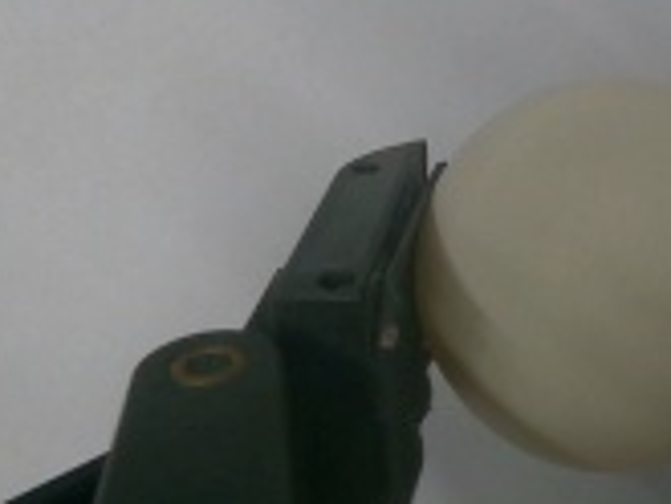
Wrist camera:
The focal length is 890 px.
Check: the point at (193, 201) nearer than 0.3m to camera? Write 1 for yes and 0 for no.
1

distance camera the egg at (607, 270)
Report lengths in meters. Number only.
0.078

